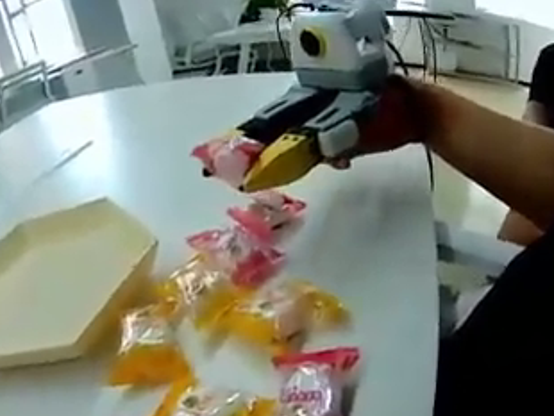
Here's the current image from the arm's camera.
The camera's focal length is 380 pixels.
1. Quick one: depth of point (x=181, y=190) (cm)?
42.0
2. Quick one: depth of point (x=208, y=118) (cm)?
64.5
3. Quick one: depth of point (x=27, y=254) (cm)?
32.8
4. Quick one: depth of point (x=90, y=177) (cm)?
49.9
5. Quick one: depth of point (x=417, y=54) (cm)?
364.7
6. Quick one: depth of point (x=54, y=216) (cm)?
34.5
